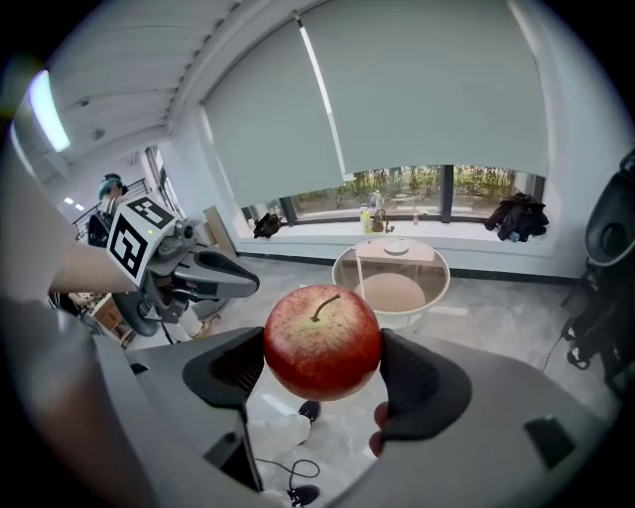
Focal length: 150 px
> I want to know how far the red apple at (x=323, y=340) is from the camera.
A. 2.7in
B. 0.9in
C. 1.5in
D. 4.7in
A
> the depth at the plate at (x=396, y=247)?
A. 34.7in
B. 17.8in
A
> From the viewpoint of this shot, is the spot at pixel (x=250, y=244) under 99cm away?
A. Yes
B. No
B
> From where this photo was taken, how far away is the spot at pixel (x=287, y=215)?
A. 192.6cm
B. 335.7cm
A
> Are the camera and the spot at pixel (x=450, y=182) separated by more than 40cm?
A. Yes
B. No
A
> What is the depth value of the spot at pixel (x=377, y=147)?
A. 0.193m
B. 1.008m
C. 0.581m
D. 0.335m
B
